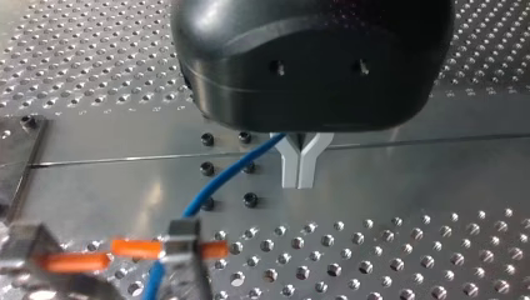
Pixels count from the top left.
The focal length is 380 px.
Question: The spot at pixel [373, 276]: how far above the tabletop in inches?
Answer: 0.0 in

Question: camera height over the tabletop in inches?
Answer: 8.9 in

